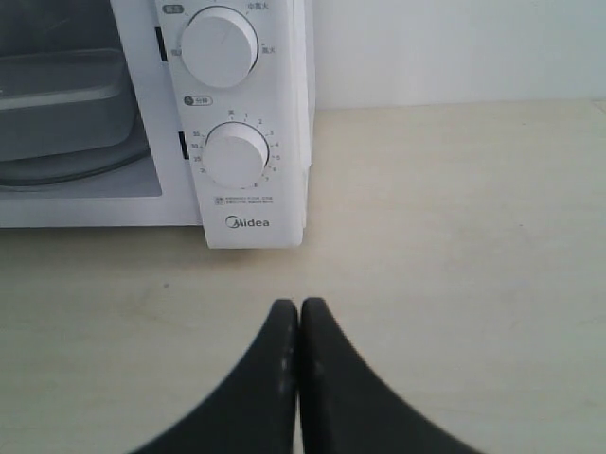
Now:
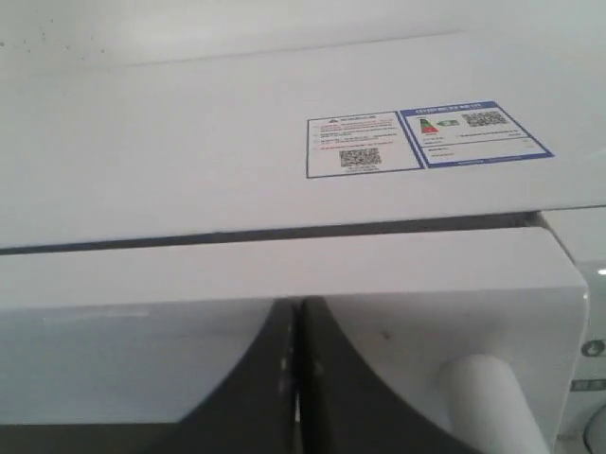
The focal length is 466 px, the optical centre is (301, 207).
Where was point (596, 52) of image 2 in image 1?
out of view
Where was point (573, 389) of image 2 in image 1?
[164, 13]
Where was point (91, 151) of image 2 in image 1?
out of view
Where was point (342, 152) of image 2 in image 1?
out of view
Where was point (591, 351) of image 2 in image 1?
out of view
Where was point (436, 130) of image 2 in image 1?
out of view
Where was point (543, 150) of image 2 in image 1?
out of view
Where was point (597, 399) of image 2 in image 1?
[178, 22]
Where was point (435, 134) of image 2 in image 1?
out of view
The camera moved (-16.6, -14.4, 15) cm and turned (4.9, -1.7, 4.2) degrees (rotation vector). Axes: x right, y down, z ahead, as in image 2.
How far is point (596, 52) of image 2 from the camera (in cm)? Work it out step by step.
Match in image 1: out of view, so can't triangulate
Depth by eye: about 40.4 cm
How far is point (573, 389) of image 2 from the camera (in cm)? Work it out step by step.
Match in image 1: (164, 13)
Lens distortion: small
Corrected for the turn = (164, 13) rotated by (-4.9, 1.7, -4.2) degrees = (171, 69)
Disparity in x = 171 - 573 = -402 px
Pixels from centre = 171 - 301 = -130 px
Depth = (focal length * move right - pixels from centre * move ahead) / disparity = (466 * (-16.6) - (-130) * 15) / (-402) = (-7735.6 - (-1950)) / (-402) = -5785.6 / (-402) = 14.4 cm
